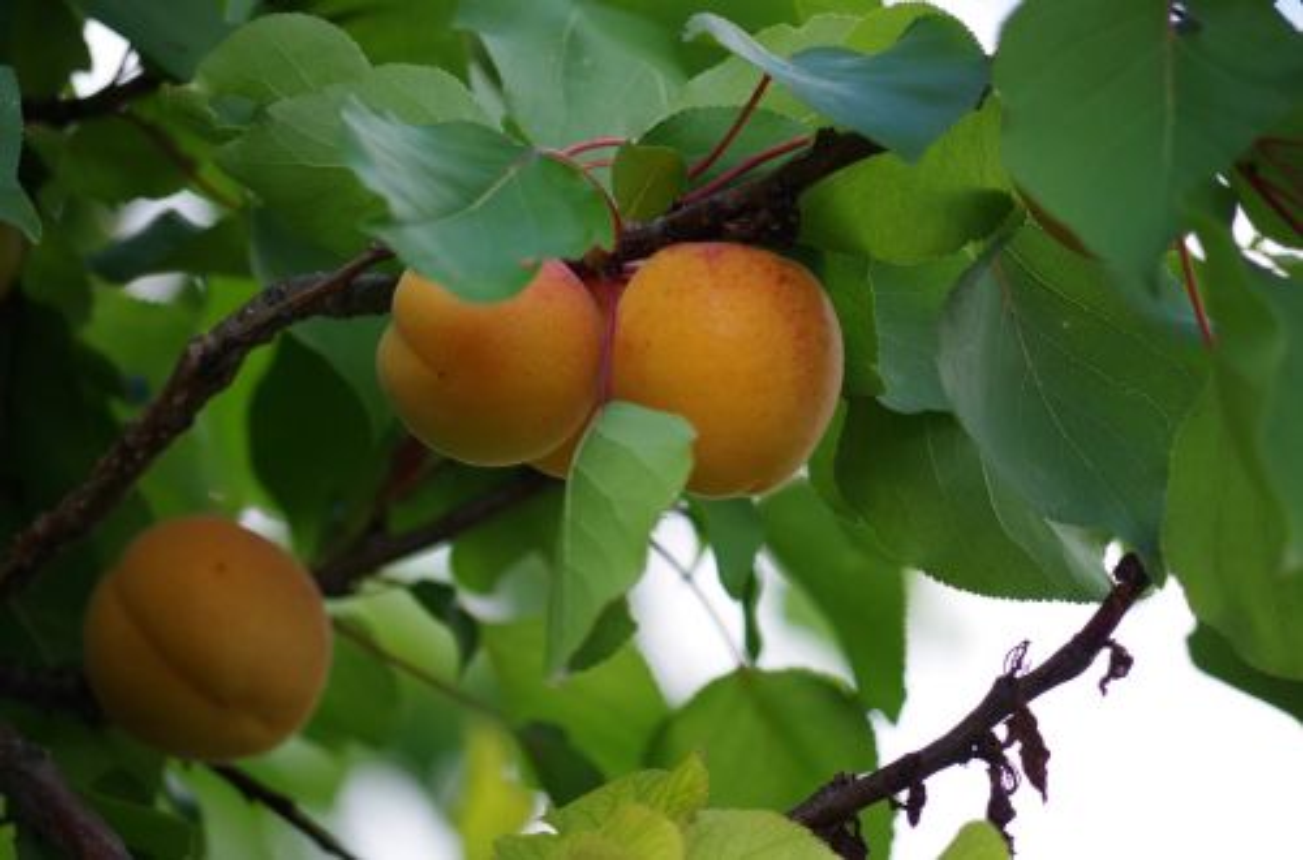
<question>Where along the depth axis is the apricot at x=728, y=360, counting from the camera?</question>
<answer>24.4 inches</answer>
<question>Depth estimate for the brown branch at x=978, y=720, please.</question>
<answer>25.2 inches</answer>
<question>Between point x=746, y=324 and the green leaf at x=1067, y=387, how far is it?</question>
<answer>2.8 inches</answer>
